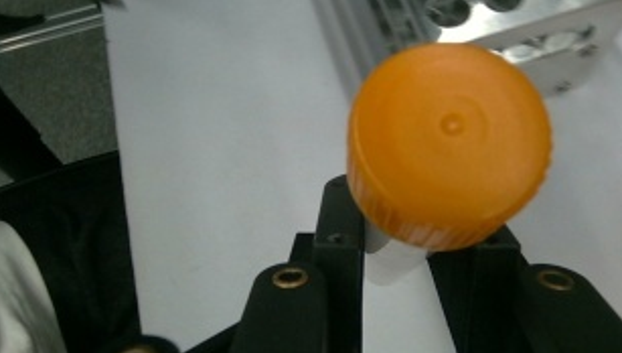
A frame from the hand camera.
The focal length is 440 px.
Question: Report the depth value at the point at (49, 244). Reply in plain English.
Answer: Along the camera's viewing axis, the point at (49, 244) is 36.2 centimeters out.

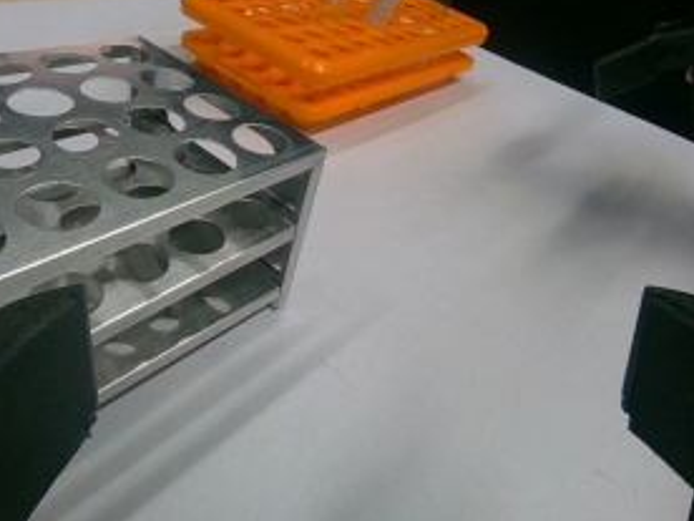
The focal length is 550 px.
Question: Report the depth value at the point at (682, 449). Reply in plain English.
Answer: Along the camera's viewing axis, the point at (682, 449) is 7.9 centimeters out.

